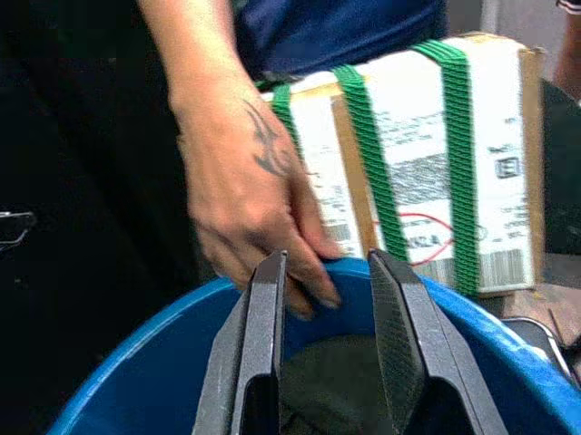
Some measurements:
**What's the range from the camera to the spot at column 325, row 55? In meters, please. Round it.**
0.44 meters.

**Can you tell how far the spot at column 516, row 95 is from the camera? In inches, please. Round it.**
8 inches.

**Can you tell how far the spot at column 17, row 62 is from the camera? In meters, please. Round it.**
0.31 meters.

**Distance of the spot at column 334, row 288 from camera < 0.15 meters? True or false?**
False.

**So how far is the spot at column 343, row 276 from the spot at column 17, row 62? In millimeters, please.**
327 millimeters.

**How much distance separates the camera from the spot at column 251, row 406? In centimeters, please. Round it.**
6 centimeters.

